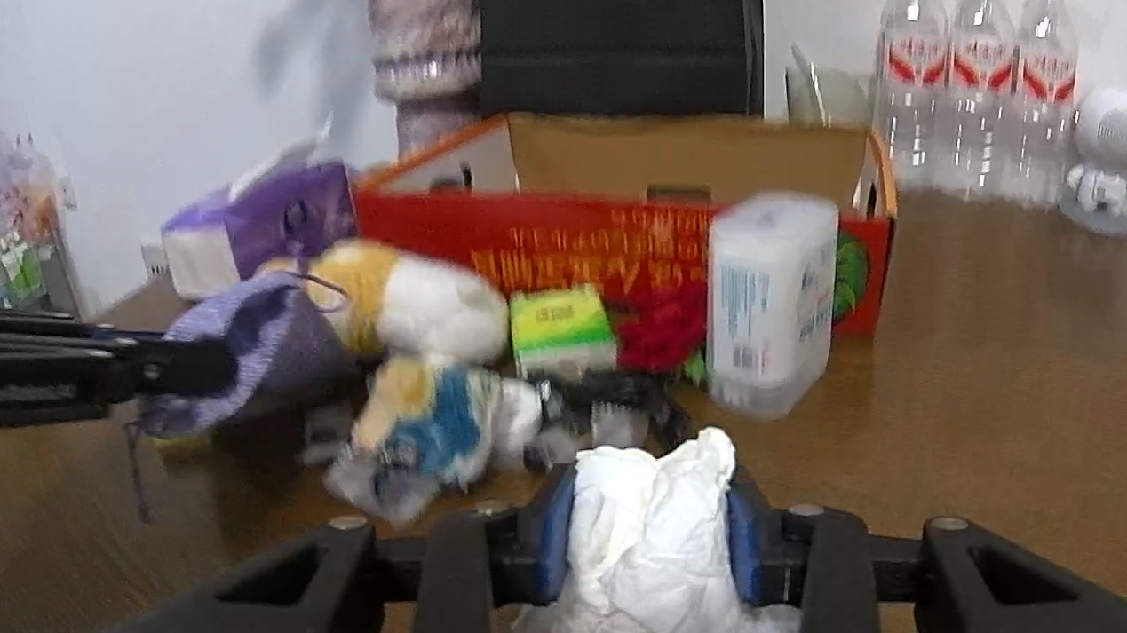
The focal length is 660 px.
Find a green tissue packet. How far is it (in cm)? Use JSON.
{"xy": [562, 326], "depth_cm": 32.8}
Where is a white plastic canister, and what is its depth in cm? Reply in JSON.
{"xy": [771, 302], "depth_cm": 26.2}
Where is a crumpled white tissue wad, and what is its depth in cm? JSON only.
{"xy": [646, 555], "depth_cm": 10.7}
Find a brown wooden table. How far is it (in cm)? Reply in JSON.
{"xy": [1091, 395], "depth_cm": 28.5}
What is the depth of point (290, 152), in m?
0.412
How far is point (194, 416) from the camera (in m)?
0.200
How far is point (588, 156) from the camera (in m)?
0.573
